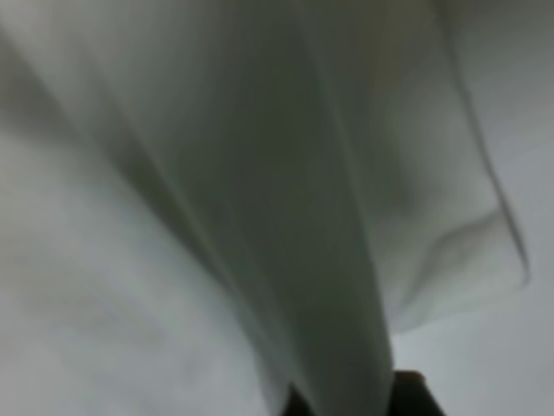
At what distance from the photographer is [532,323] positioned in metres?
0.15

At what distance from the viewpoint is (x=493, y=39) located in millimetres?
139

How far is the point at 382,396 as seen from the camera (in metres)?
0.11

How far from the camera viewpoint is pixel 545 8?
0.14 m

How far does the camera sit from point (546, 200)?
0.14 meters

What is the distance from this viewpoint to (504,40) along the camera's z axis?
0.454ft

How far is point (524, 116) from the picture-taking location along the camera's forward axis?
14.1 centimetres

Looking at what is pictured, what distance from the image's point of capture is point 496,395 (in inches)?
6.08

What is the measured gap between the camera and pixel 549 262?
0.475ft
